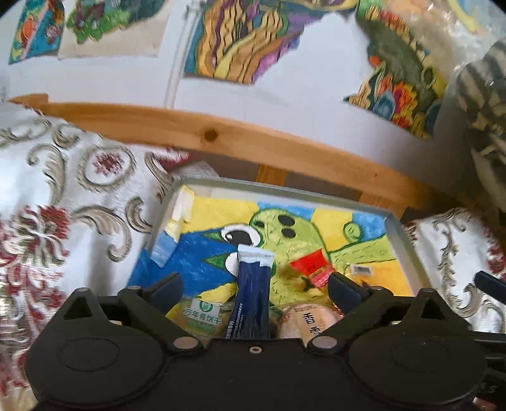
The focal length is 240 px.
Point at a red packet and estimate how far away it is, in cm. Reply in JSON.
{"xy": [313, 264], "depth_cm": 25.7}
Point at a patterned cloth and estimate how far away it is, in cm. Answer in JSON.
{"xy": [81, 197], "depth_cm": 18.7}
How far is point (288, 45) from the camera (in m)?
0.323
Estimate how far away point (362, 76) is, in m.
0.348
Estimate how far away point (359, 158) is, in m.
0.363
